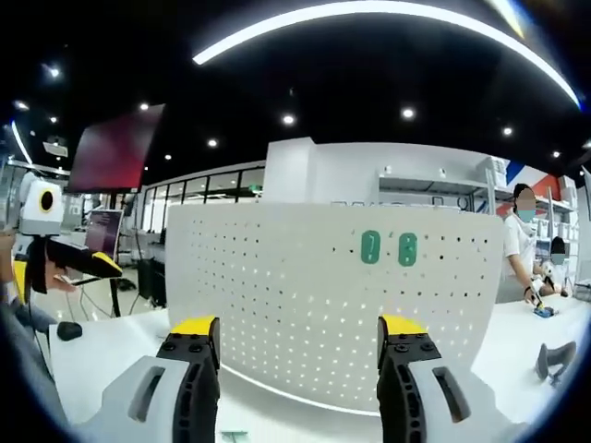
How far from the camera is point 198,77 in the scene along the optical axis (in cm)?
181.4

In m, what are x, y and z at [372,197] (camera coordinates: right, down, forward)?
(1.019, -0.421, 2.532)

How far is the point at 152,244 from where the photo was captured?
7.542 feet

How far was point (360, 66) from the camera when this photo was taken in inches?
62.32

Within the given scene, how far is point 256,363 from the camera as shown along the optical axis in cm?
31.0

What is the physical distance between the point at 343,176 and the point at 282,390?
273.6 centimetres

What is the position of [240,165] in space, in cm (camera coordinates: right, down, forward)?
(-129.9, -141.5, 410.4)

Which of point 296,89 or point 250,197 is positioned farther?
point 250,197

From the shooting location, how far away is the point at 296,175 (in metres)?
2.690

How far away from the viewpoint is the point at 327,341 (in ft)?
0.859

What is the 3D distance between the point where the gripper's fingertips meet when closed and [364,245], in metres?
0.150

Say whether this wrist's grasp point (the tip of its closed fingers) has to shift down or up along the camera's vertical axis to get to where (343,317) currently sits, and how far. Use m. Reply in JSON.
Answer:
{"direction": "down", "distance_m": 0.072}

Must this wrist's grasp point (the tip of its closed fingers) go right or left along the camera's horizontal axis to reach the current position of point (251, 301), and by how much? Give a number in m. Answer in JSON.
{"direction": "left", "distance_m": 0.093}

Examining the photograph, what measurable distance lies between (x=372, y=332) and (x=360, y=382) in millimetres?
102

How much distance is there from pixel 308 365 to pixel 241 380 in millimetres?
172

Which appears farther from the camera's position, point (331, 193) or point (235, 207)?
point (331, 193)

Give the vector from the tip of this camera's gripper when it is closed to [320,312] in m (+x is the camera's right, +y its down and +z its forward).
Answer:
(0.022, 0.069, 0.142)

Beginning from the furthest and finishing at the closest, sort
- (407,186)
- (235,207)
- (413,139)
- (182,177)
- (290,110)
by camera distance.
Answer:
(182,177) > (290,110) > (413,139) > (407,186) > (235,207)

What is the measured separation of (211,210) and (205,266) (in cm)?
11.6

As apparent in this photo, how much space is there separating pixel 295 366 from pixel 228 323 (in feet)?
0.514

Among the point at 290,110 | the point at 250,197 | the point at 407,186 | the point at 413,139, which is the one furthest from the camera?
the point at 250,197

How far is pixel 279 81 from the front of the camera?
6.741ft

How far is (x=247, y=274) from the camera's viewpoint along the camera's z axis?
12.77 inches

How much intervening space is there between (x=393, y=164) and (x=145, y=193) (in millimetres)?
7661

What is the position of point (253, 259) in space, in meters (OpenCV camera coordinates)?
(-0.076, 0.053, 0.321)

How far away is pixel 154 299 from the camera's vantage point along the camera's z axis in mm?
1914

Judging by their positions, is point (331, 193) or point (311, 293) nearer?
point (311, 293)
